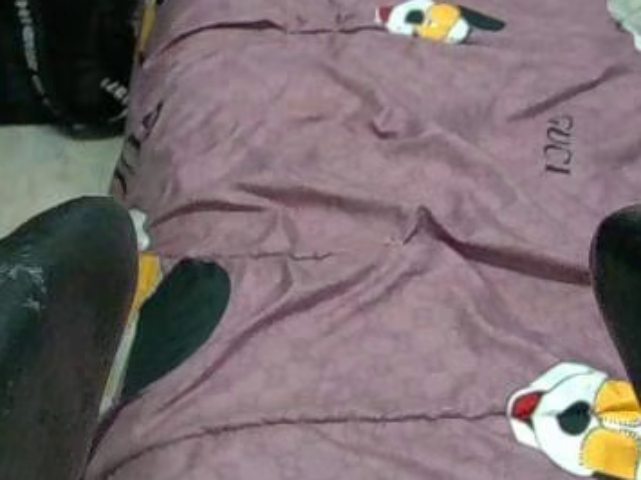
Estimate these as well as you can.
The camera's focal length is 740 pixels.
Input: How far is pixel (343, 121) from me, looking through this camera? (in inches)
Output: about 24.6 inches
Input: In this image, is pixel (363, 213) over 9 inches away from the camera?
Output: yes
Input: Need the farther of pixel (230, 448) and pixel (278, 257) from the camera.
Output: pixel (278, 257)
